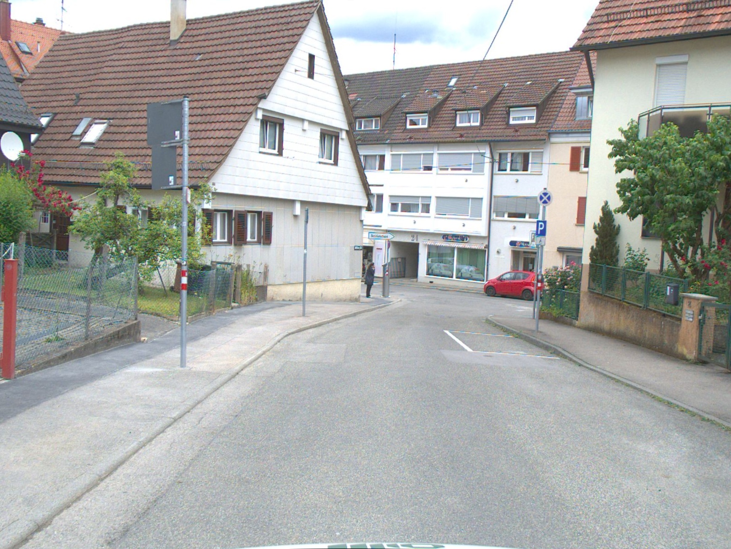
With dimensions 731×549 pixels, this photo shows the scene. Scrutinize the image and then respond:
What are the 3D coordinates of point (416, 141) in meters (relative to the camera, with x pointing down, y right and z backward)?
(-8.66, 3.48, -50.45)

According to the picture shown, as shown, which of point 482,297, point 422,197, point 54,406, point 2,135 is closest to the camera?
point 54,406

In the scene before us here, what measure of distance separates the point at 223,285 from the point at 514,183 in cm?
3042

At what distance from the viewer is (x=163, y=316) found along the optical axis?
52.9ft

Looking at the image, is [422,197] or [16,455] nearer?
[16,455]

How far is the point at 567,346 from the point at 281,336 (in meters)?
6.30

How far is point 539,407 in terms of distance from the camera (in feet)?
29.2

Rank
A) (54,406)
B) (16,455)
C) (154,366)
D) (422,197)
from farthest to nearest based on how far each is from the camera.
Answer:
(422,197) → (154,366) → (54,406) → (16,455)

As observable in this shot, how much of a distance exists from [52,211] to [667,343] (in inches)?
735

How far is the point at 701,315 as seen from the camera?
1388 cm

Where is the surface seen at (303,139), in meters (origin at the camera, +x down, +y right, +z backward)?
(-4.57, -2.22, -26.16)

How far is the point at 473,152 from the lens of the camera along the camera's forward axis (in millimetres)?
47695

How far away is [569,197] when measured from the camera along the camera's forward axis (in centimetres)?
4427

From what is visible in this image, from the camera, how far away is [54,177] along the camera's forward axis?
2601 centimetres

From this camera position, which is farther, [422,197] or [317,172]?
[422,197]

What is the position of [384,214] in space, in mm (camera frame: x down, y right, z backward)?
(-4084, 1311, -52695)

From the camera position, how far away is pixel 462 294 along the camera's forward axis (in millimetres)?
43340

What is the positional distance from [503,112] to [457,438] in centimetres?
4345

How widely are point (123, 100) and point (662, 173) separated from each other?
19993 mm

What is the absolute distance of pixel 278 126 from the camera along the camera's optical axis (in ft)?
82.9

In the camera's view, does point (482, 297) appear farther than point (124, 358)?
Yes

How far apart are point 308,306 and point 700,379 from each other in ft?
48.2

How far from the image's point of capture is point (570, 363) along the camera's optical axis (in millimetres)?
14485
